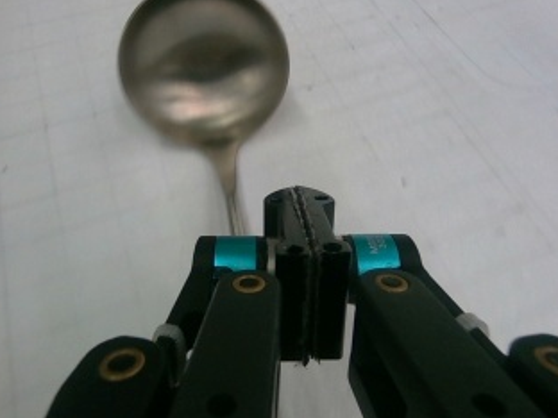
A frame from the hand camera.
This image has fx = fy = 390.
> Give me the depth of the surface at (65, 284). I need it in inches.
The camera is 5.8 in from the surface at (65, 284).
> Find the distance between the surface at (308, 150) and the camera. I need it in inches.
Roughly 7.2 in from the viewpoint.
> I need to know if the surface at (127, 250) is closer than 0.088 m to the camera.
no
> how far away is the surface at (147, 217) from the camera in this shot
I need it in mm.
I'd estimate 162 mm.
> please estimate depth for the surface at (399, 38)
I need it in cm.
Looks like 22.6 cm.
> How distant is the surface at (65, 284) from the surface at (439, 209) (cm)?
It comes to 15.7 cm.
